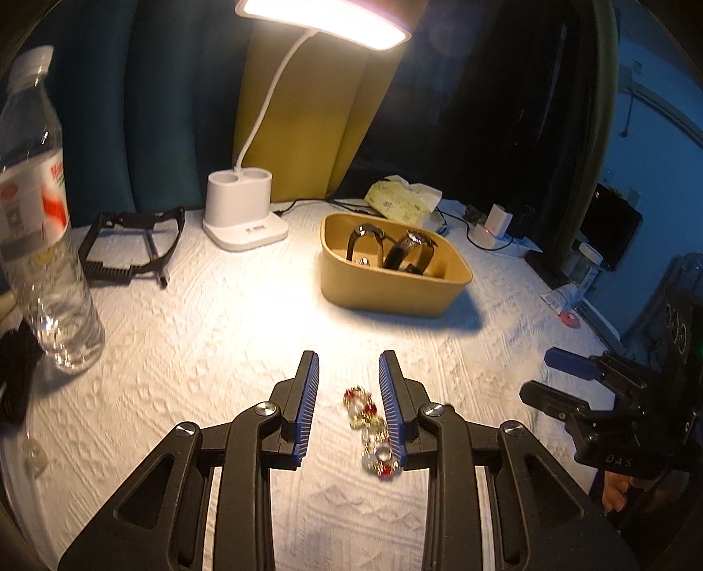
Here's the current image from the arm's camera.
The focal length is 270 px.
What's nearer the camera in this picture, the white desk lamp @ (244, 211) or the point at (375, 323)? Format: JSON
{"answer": "point at (375, 323)"}
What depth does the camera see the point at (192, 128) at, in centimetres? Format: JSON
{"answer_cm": 27.4}
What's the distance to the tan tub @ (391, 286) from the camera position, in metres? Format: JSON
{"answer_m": 0.246}
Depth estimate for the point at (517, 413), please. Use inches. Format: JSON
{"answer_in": 8.0}
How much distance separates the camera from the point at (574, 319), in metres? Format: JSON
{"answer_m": 0.350}
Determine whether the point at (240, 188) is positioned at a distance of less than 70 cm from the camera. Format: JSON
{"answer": true}
